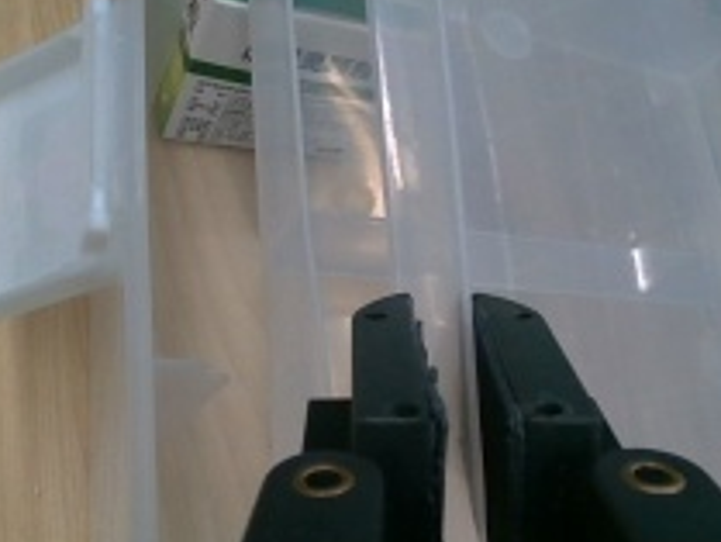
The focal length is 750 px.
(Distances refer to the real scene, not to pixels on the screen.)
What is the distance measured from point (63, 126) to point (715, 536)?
0.18 m

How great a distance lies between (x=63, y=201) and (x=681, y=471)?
0.15m

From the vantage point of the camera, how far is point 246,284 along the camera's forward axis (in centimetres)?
27.8

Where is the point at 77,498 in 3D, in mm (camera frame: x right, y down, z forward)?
(-85, 69, 226)

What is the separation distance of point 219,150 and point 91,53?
12.1cm

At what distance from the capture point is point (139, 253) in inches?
6.29

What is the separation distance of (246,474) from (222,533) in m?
0.02

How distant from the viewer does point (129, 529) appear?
118 millimetres

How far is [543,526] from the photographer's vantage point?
7.4cm

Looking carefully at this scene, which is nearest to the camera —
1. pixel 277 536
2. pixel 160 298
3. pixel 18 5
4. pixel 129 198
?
pixel 277 536

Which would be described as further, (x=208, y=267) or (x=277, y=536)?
(x=208, y=267)

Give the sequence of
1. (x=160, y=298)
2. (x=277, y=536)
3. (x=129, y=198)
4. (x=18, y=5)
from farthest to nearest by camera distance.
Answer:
(x=18, y=5)
(x=160, y=298)
(x=129, y=198)
(x=277, y=536)

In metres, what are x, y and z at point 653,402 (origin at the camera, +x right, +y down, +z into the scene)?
(0.072, 0.032, 0.180)

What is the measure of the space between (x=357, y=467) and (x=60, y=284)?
0.405ft

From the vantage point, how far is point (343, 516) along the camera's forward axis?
0.06 metres

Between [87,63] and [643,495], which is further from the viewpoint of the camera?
[87,63]

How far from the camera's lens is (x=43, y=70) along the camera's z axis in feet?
0.66

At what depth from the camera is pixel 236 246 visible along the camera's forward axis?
282 millimetres

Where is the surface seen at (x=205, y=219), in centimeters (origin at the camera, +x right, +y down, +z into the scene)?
(-5.7, -1.9, 28.1)

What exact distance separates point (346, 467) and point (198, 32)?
7.74 inches

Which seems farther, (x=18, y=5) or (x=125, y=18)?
(x=18, y=5)

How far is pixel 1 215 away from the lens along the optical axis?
188 mm

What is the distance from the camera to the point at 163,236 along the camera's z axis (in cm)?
27.2
